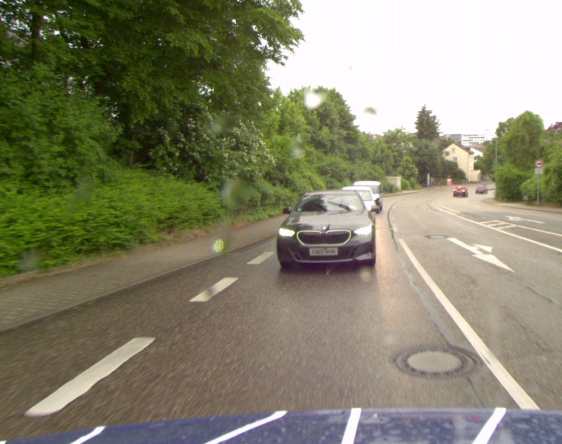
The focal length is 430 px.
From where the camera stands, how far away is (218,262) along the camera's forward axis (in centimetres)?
1010

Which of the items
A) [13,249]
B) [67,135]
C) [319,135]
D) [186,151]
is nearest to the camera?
[13,249]

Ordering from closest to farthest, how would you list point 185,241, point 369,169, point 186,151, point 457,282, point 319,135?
point 457,282 → point 185,241 → point 186,151 → point 319,135 → point 369,169

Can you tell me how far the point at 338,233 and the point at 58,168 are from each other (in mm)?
5744

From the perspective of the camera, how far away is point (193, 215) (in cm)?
1323

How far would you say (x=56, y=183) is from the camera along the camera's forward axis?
9.46 metres

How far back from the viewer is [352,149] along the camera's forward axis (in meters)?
62.1

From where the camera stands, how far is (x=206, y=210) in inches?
534

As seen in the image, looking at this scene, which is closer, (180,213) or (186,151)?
(180,213)

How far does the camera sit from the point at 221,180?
15518 millimetres

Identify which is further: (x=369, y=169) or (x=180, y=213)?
(x=369, y=169)

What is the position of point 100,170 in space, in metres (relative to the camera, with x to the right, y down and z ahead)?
(-4.11, -1.25, 10.99)

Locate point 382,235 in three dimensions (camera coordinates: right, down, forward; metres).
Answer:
(3.60, 0.47, 14.46)

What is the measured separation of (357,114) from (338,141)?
13.0 metres

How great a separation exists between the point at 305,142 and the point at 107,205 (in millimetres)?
33421

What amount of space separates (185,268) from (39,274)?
239 cm

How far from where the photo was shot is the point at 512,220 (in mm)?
18959

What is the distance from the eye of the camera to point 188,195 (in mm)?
13495

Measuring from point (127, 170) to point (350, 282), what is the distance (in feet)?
31.5

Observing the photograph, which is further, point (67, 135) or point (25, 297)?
point (67, 135)

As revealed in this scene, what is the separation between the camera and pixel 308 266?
24.9 feet

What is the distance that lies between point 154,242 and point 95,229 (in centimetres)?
183

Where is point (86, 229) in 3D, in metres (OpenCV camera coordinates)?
(-3.59, 0.10, 9.04)
